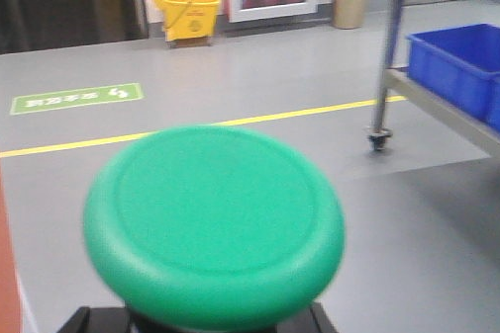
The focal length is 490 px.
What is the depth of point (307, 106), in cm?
271.9
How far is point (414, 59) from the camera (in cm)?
187.7
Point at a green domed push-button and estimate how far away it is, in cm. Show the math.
Position in the image: (214, 226)
Endpoints: (84, 228), (343, 228)
Size in the image = 343 - 84 = 259 px
Actual size ≈ 4.1 cm
Distance = focal length × actual size / size in the image = 490 × 4.1 / 259 = 7.8 cm
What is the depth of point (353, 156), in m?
2.25
